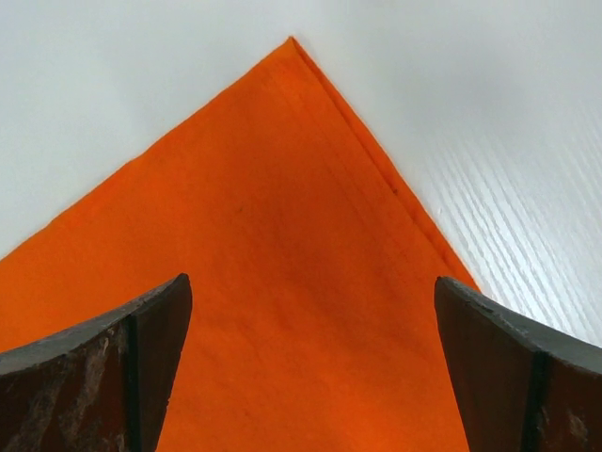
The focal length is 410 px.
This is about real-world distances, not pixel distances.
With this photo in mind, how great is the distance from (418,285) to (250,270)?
8.8 centimetres

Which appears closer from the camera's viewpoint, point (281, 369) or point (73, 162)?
point (281, 369)

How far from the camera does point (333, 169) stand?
21.0cm

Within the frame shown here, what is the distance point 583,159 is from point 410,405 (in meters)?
0.15

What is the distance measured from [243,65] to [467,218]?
0.14m

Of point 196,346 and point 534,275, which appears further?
point 196,346

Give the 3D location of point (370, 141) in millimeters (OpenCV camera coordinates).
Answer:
(35, -43, 206)

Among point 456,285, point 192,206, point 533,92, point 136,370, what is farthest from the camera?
point 192,206

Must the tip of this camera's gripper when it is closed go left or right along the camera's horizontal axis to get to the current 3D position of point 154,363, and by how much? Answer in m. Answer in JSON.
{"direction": "left", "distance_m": 0.045}

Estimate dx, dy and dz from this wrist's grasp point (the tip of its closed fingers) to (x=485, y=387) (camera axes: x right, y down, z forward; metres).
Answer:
(0.043, 0.020, -0.047)

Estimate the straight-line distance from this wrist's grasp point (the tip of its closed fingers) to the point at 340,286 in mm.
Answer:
65

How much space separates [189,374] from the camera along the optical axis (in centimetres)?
22.7

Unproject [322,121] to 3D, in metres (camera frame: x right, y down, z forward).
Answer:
(0.011, -0.054, 0.211)

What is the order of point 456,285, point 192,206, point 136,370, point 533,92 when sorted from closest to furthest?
point 136,370, point 456,285, point 533,92, point 192,206

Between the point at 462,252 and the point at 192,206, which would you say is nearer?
the point at 462,252

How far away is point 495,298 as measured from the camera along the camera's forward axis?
0.20 m

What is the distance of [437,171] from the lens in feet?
0.66

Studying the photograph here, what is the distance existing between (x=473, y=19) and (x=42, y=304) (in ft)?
0.93

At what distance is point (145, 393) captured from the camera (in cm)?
11.0

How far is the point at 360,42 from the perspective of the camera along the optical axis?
206mm

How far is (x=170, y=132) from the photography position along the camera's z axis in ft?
0.75

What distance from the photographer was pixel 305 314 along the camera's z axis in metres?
0.21

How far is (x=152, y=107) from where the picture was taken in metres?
0.23

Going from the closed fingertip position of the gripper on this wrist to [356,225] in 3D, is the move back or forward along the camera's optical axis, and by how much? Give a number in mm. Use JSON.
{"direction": "forward", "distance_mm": 59}

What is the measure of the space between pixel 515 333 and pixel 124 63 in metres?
0.23

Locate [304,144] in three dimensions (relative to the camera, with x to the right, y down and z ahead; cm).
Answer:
(0.2, -4.2, 21.3)

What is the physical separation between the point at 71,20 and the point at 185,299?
0.19 metres
